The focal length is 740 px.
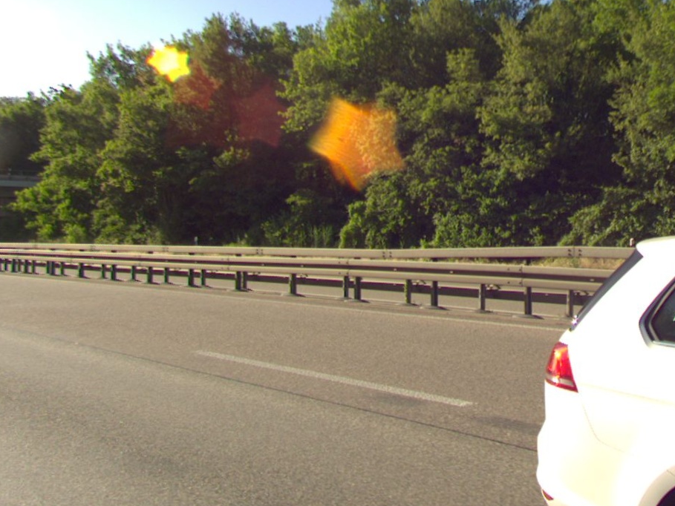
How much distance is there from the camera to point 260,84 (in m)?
53.5

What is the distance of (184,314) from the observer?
12573 mm

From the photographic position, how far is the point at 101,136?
58.3 m

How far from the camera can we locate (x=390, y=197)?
37.1 meters

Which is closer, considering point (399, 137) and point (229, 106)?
point (399, 137)

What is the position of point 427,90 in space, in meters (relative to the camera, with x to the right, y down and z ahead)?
(4.71, -8.34, 38.55)

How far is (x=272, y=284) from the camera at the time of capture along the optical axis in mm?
19726

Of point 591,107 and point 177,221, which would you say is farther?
point 177,221

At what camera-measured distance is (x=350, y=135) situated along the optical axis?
4842cm

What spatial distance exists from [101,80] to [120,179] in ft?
32.8

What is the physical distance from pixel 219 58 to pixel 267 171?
8185 millimetres

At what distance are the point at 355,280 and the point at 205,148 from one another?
3613 cm

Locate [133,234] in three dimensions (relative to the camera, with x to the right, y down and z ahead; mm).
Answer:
(-14547, -1387, 57703)

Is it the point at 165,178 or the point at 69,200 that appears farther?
the point at 69,200

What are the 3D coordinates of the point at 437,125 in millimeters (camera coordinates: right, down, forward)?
(4757, -5933, 35140)

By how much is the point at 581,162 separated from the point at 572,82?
3711mm

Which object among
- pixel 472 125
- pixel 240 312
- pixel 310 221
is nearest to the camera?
pixel 240 312

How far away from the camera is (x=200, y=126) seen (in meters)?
49.6

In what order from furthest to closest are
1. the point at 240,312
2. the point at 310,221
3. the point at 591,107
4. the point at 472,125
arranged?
the point at 310,221
the point at 472,125
the point at 591,107
the point at 240,312

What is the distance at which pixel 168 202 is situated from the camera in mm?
54029

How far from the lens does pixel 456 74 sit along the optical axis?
36491 millimetres

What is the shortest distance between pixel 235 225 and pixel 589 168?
2686cm

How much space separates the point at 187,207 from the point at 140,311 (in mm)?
42344
